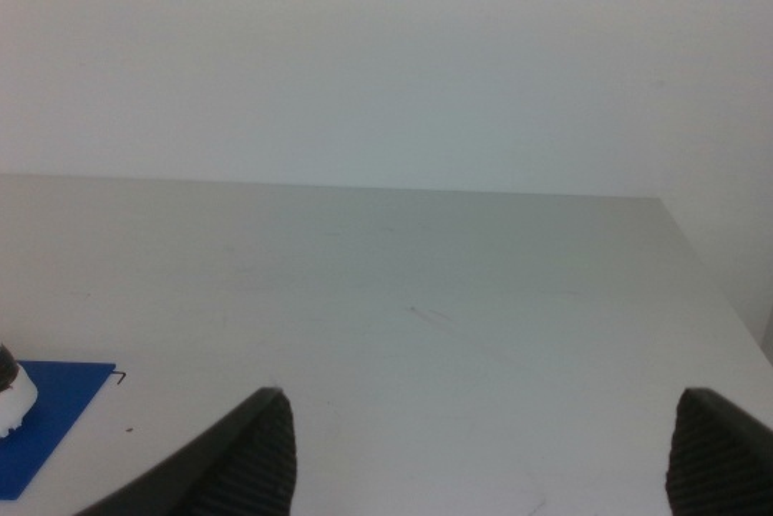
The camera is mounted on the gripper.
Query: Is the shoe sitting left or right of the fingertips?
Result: left
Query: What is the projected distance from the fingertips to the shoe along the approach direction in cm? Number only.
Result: 18.9
